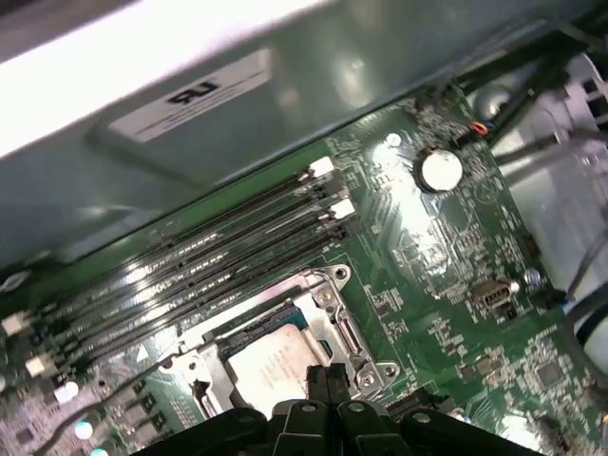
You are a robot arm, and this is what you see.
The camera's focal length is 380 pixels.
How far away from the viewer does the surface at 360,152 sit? approx. 7.2 inches
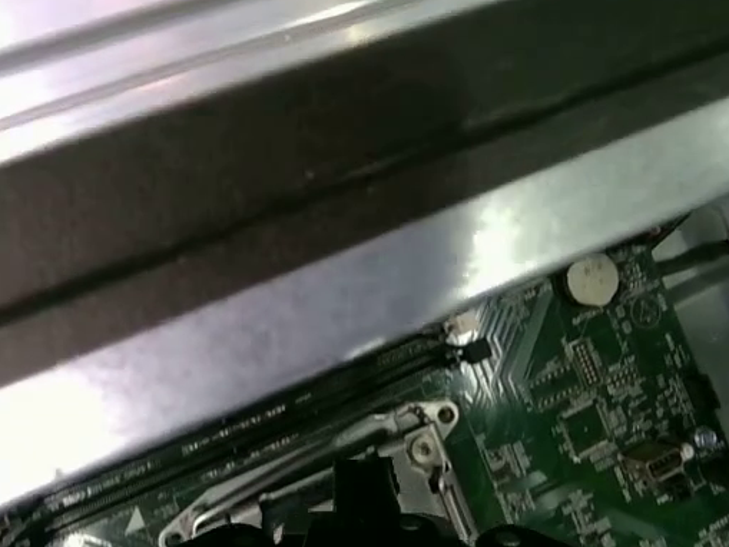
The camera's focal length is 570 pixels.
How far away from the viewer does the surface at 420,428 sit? approx. 7.3 inches
